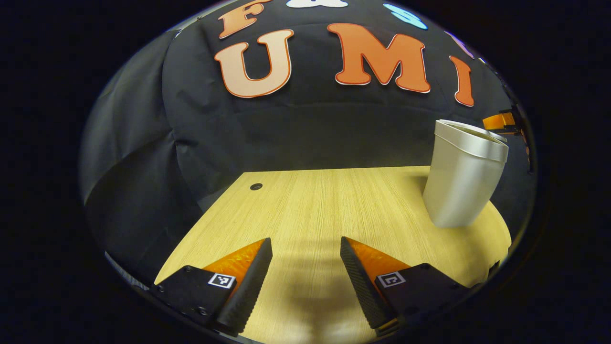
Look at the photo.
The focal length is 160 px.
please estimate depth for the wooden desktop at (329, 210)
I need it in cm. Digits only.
43.6
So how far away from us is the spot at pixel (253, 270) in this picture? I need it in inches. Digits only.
3.4
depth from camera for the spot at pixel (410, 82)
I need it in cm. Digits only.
34.2
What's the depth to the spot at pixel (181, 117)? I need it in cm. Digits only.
40.3
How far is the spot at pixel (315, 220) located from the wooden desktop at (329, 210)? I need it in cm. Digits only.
6.0
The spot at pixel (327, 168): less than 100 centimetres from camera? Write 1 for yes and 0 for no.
1
